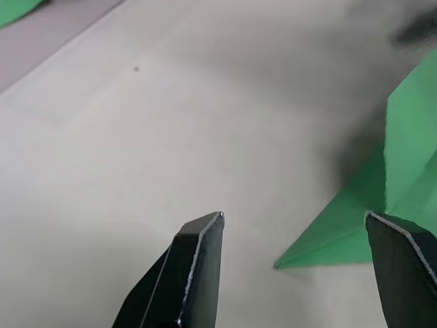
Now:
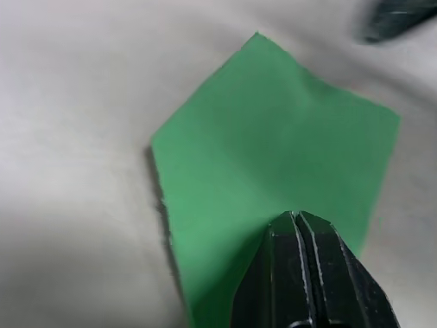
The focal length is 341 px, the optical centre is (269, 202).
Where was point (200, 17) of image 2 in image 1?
[314, 40]
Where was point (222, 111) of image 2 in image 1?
[334, 92]
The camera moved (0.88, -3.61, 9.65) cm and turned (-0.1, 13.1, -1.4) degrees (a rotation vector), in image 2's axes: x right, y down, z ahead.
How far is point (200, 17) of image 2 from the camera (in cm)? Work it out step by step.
Same point in image 1: (314, 40)
Lens distortion: small
Corrected for the turn = (314, 40) rotated by (0.1, -13.1, 1.4) degrees = (240, 40)
Parallax in x = 240 − 200 = 40 px
Pixels from centre = 240 − 269 = -29 px
Depth = (focal length × move right − pixels from centre × move ahead) / parallax = (341 × 0.88 − (-29) × 9.65) / 40 = (300.08 − (-279.85)) / 40 = 579.93 / 40 = 14.5 cm
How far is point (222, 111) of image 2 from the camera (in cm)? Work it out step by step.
Same point in image 1: (334, 92)
Lens distortion: small
Corrected for the turn = (334, 92) rotated by (0.1, -13.1, 1.4) degrees = (258, 94)
Parallax in x = 258 − 222 = 36 px
Pixels from centre = 258 − 269 = -11 px
Depth = (focal length × move right − pixels from centre × move ahead) / parallax = (341 × 0.88 − (-11) × 9.65) / 36 = (300.08 − (-106.15)) / 36 = 406.23 / 36 = 11.3 cm
